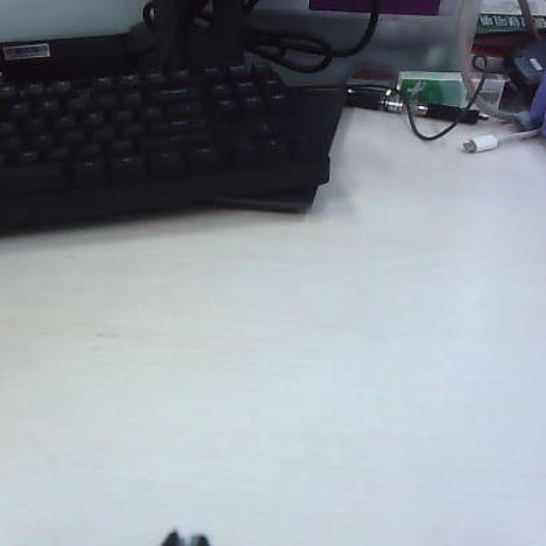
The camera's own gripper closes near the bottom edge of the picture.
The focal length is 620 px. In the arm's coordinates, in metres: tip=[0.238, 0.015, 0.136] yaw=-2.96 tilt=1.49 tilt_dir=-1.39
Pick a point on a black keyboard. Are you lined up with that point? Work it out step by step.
Black keyboard: pixel (59, 147)
Where the gripper would land if it went straight down: below the picture
Offset right in the picture ~ -0.113 m
Offset up in the picture ~ 0.316 m
Picture right, in the arm's axes = (cos(yaw), sin(yaw)) = (cos(-2.96), sin(-2.96)) = (-0.984, -0.181)
Picture up, in the arm's axes = (-sin(yaw), cos(yaw)) = (0.181, -0.984)
Move = offset right * picture right + offset up * picture up = -0.113 * (-0.984, -0.181) + 0.316 * (0.181, -0.984) = (0.168, -0.290) m
Goal = tip + move = (0.238, 0.015) + (0.168, -0.290) = (0.406, -0.275) m
Distance to move = sqrt(0.168**2 + (-0.290)**2) = 0.335 m
Lined up (within 0.02 m)? 0.335 >= 0.02, so no
